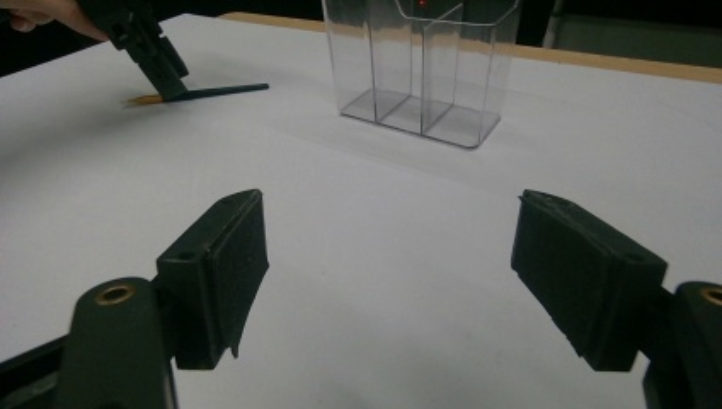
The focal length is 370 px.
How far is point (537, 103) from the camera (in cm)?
31.2
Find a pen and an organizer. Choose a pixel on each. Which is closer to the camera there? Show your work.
Pen: pixel (196, 94), depth ≈ 37.3 cm
Organizer: pixel (423, 50), depth ≈ 23.6 cm
Compare the depths: 23.6 < 37.3
Closer to the camera: organizer
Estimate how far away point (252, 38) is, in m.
0.51
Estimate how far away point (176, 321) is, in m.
0.07
